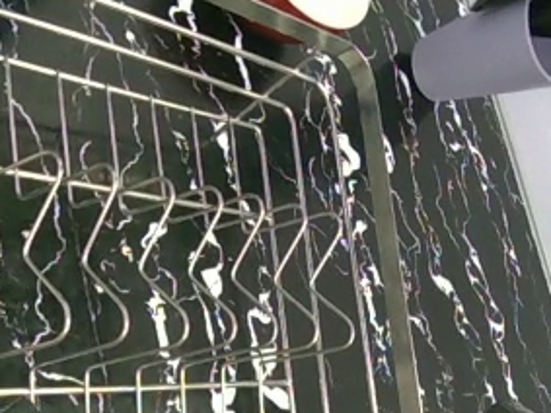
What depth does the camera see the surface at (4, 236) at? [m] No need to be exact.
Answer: 0.40 meters
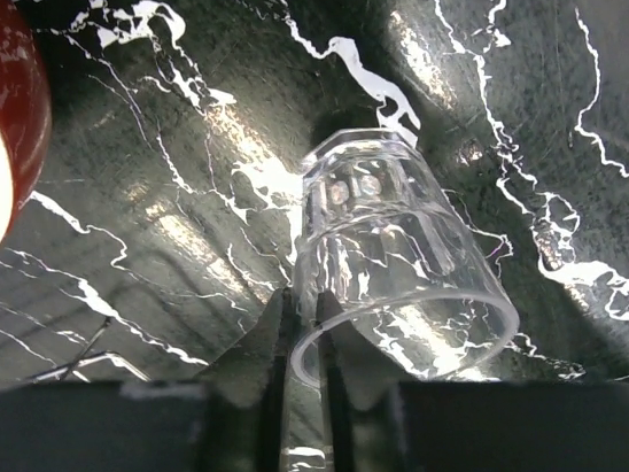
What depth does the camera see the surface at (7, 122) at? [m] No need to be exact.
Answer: 0.11 meters
